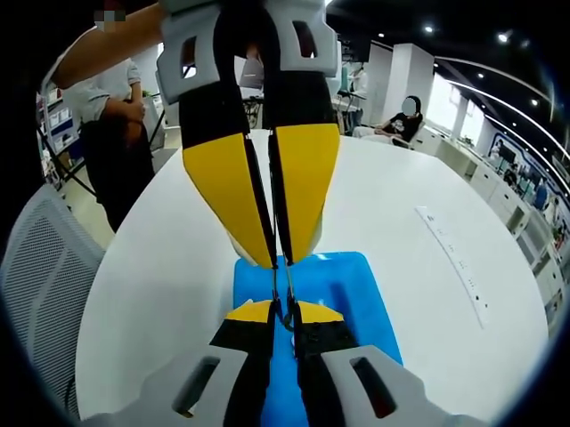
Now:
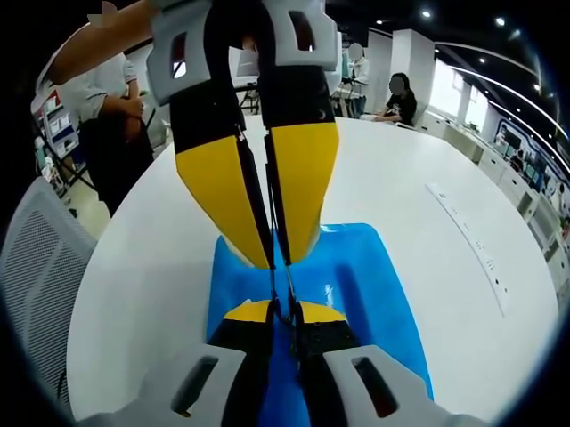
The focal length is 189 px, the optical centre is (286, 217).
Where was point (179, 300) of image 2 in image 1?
[192, 311]
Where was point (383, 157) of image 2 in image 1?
[376, 178]
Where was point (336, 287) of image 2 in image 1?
[330, 301]
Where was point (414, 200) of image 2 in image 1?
[403, 223]
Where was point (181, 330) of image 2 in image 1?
[195, 338]
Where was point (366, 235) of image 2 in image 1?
[357, 261]
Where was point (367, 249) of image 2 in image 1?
[357, 272]
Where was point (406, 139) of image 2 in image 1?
[399, 158]
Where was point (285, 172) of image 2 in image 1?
moved
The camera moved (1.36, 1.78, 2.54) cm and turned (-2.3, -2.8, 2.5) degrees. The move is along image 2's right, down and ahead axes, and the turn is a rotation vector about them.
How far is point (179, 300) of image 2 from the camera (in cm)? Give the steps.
Same point in image 1: (192, 311)
Lens distortion: too large to triangulate
Estimated depth: about 14.0 cm
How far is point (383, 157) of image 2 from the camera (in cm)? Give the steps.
Same point in image 1: (376, 178)
Lens distortion: too large to triangulate
Estimated depth: about 37.3 cm
